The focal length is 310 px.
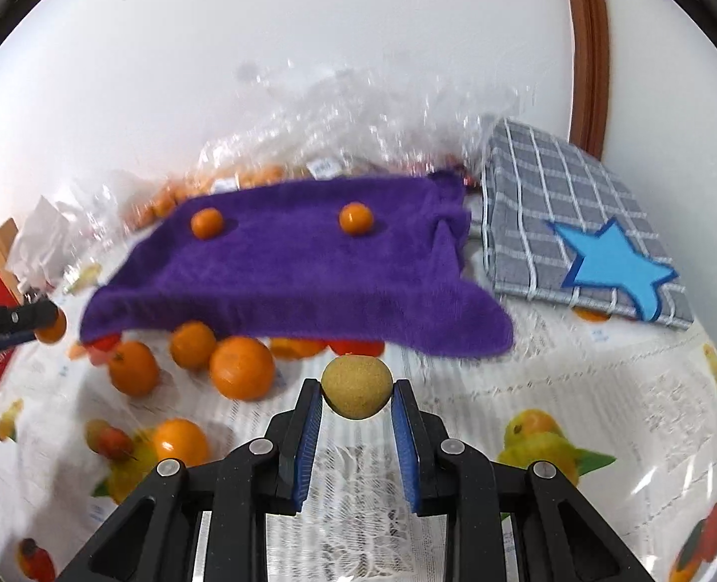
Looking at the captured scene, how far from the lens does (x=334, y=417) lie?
16.9 cm

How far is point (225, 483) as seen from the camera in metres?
0.055

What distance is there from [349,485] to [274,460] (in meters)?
0.089

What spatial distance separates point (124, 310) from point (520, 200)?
1.373ft

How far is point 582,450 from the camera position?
0.126m

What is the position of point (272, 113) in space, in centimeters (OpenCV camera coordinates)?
(-13.4, -28.2, 41.6)

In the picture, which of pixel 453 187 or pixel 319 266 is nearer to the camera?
pixel 319 266

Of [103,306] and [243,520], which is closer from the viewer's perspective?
[243,520]

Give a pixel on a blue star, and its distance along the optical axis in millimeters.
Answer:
(617, 262), 220 millimeters

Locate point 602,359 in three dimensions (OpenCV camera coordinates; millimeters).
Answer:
(182, 48, 171)

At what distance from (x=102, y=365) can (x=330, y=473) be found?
23.2 cm

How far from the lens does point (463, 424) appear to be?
157 millimetres

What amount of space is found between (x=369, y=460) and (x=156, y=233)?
34.5cm

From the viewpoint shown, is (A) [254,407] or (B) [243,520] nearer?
(B) [243,520]

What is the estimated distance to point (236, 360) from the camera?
17.0 cm

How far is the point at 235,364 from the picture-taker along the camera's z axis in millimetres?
169

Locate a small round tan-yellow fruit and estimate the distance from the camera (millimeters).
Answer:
(357, 387), 109 millimeters

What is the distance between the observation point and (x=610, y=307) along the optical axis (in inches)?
7.52

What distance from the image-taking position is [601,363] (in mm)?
169
